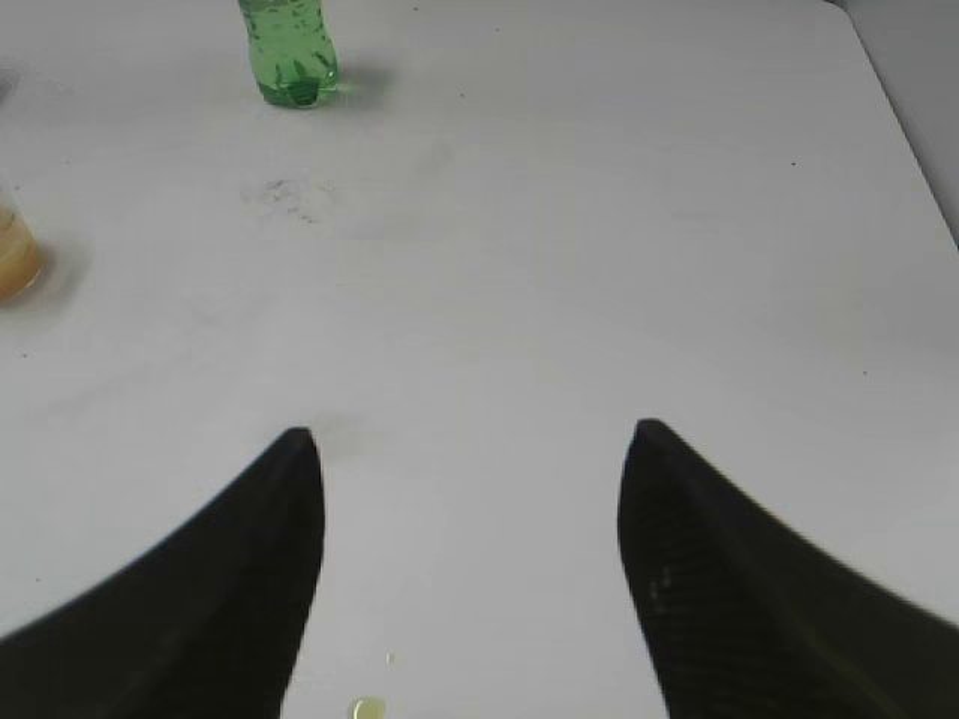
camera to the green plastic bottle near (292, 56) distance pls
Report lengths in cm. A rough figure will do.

51 centimeters

